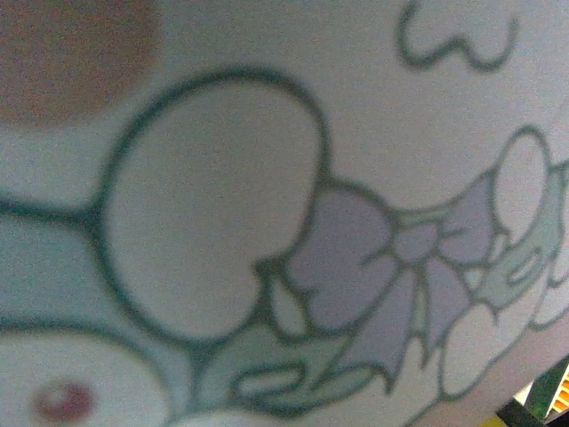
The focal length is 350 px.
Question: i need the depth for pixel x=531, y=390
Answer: about 0.363 m

